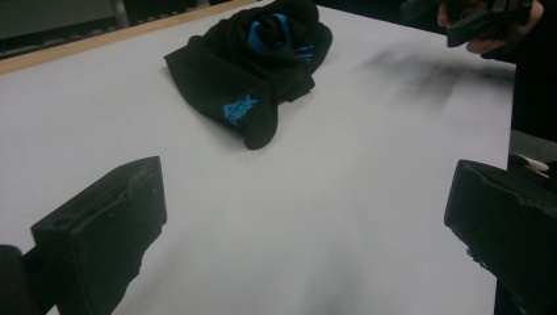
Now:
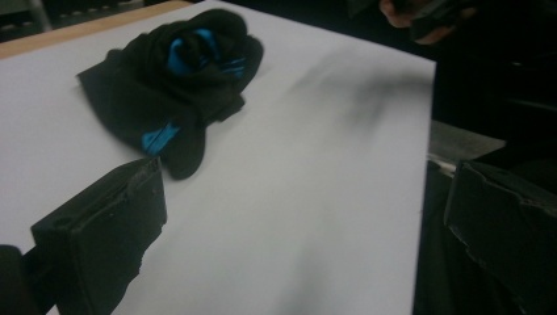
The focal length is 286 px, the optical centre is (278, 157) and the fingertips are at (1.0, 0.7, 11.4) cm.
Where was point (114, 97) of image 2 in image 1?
[198, 73]
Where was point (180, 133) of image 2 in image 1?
[258, 104]
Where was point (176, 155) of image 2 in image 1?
[256, 124]
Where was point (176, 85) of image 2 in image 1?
[254, 62]
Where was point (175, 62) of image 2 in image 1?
[254, 40]
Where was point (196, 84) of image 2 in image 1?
[272, 62]
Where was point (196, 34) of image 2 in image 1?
[273, 17]
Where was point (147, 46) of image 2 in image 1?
[229, 27]
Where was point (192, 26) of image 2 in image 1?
[269, 11]
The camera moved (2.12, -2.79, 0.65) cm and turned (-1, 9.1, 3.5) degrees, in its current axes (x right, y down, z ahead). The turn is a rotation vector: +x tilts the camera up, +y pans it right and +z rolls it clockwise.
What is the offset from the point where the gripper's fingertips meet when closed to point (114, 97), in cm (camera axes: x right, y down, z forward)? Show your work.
In image 1: (198, 73)
Lens distortion: small
Corrected for the turn = (198, 73) rotated by (1, -9.1, -3.5) degrees = (140, 69)
Parallax in y = 69 - 97 = -28 px
Pixels from centre = 69 - 157 = -88 px
Depth = (focal length * move down - pixels from centre * move ahead) / parallax = (286 * (-2.79) - (-88) * 0.65) / (-28) = (-797.94 - (-57.2)) / (-28) = -740.74 / (-28) = 26.5 cm
Right of the camera = (x - centre x) * depth / focal length = (114 - 278) * 26.5 / 286 = -15.2 cm
Down from the camera = (y - centre y) * depth / focal length = (97 - 157) * 26.5 / 286 = -5.6 cm
From the fingertips = (right, down, depth) - fingertips = (-15.2, -5.6, 26.5) - (1.0, 0.7, 11.4) = (-16.2, -6.3, 15.1) cm
Would the fingertips close on that exact spot? no
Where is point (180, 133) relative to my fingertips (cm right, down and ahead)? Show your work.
In image 1: (258, 104)
Lens distortion: small
Corrected for the turn = (258, 104) rotated by (1, -9.1, -3.5) degrees = (208, 100)
Parallax in y = 100 - 133 = -33 px
Pixels from centre = 100 - 157 = -57 px
Depth = (focal length * move down - pixels from centre * move ahead) / parallax = (286 * (-2.79) - (-57) * 0.65) / (-33) = (-797.94 - (-37.05)) / (-33) = -760.89 / (-33) = 23.1 cm
Right of the camera = (x - centre x) * depth / focal length = (180 - 278) * 23.1 / 286 = -7.9 cm
Down from the camera = (y - centre y) * depth / focal length = (133 - 157) * 23.1 / 286 = -1.9 cm
From the fingertips = (right, down, depth) - fingertips = (-7.9, -1.9, 23.1) - (1.0, 0.7, 11.4) = (-8.9, -2.6, 11.7) cm
Would the fingertips close on that exact spot? no
